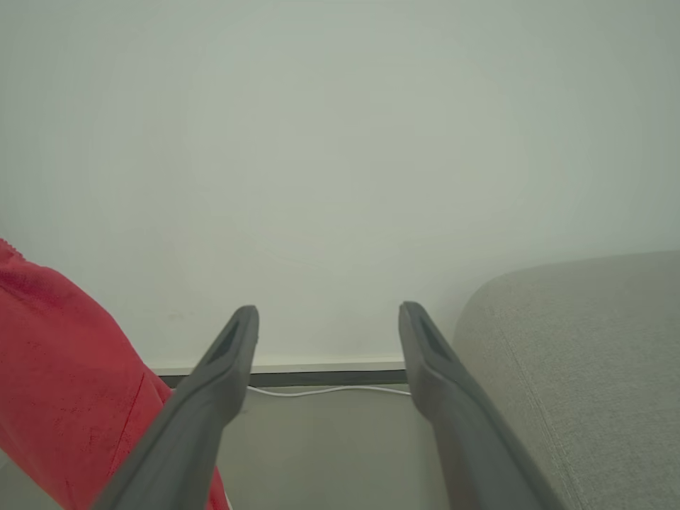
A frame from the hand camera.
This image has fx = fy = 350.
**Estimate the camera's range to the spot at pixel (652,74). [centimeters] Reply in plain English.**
Relative to the camera, the spot at pixel (652,74) sits at a depth of 47.7 cm.

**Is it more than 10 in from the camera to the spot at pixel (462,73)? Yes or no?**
Yes.

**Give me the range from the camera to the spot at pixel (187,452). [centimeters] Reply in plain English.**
In this image, the depth of the spot at pixel (187,452) is roughly 6.1 cm.

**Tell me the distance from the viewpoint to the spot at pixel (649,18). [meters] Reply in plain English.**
The camera is separated from the spot at pixel (649,18) by 0.451 m.

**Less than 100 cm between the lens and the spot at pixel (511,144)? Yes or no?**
Yes.

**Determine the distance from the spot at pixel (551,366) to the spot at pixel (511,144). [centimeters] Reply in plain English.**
Straight-line distance, the spot at pixel (551,366) to the spot at pixel (511,144): 35.7 cm.

